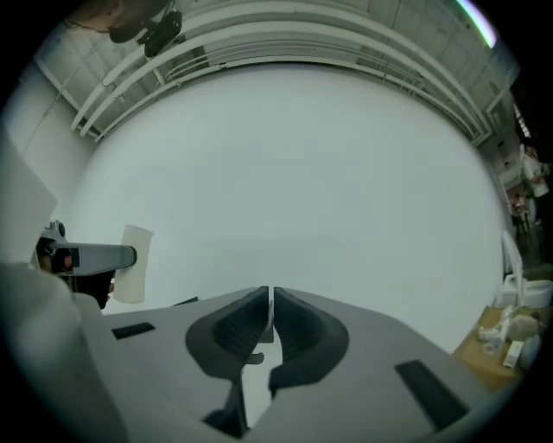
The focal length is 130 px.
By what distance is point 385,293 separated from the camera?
23.3 cm

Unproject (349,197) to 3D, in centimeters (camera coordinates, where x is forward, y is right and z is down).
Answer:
(30.1, 18.5, -6.1)

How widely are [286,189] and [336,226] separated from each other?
14.7cm

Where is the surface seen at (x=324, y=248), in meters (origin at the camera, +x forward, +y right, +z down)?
(0.269, 0.104, 0.058)

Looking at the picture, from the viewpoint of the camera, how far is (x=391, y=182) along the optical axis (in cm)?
31.3

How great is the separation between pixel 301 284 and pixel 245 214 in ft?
0.64

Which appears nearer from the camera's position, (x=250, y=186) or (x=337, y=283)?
(x=337, y=283)

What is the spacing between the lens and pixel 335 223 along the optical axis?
0.929ft

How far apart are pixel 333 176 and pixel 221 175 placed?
29.9 centimetres

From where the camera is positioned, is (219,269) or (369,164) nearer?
(219,269)

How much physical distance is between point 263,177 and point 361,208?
0.855 ft

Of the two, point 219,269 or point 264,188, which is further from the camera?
point 264,188

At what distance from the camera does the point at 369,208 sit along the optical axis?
11.47 inches

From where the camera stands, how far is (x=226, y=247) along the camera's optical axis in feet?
0.90

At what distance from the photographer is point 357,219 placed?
0.934ft

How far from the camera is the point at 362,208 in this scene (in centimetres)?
29.2

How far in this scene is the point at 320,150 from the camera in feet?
1.13

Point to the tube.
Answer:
[133, 284]
